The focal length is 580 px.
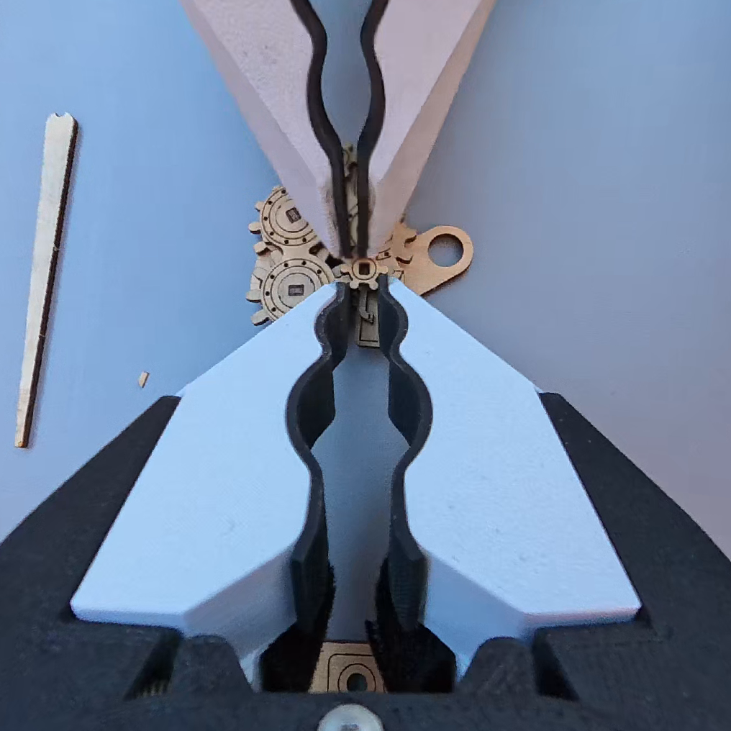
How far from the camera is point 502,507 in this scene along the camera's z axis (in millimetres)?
77

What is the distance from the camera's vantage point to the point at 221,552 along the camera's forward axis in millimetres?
72

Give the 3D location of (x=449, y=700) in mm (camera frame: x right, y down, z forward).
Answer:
(8, 31, 55)

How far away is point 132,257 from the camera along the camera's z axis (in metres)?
0.174

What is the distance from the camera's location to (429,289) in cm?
16.4

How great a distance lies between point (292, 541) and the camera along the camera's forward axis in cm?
7.3

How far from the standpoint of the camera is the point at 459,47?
111 mm

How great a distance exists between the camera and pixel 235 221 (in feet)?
0.571

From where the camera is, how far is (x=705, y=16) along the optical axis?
179 mm

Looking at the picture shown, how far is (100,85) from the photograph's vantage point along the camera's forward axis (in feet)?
0.609
